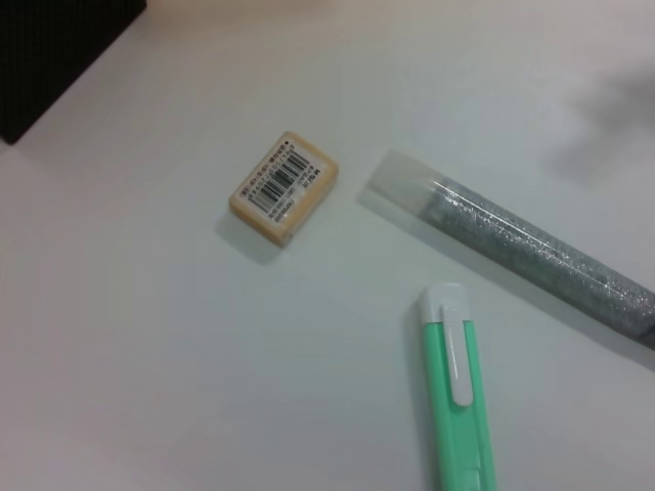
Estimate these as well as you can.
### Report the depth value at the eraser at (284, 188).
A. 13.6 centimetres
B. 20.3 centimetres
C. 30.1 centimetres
B

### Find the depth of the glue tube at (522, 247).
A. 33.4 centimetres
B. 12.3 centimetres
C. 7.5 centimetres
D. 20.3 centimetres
D

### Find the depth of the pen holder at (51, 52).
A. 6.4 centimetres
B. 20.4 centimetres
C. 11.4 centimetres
B

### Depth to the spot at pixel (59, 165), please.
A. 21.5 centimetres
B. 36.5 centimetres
A

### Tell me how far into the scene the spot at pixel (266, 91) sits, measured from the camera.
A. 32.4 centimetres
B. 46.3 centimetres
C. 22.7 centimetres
C

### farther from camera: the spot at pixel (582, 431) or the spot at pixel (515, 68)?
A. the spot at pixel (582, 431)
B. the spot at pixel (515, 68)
B

